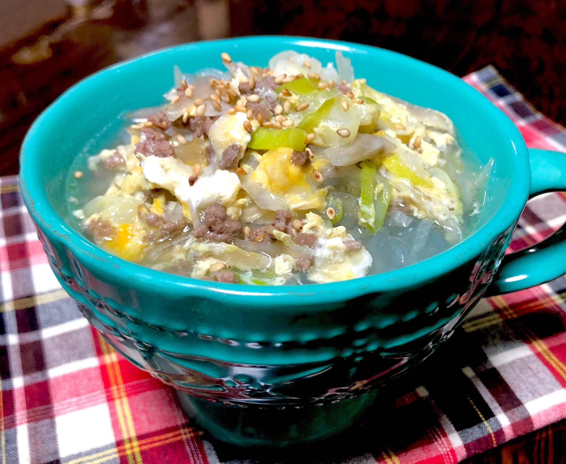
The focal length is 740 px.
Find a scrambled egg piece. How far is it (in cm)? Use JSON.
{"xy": [194, 192], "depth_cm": 20.3}
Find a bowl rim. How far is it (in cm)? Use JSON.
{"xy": [273, 293], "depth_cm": 15.6}
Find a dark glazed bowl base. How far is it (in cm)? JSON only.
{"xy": [275, 420], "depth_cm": 21.0}
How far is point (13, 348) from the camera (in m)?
0.238
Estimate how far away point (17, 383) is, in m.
0.226
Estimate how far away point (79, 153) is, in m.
0.235
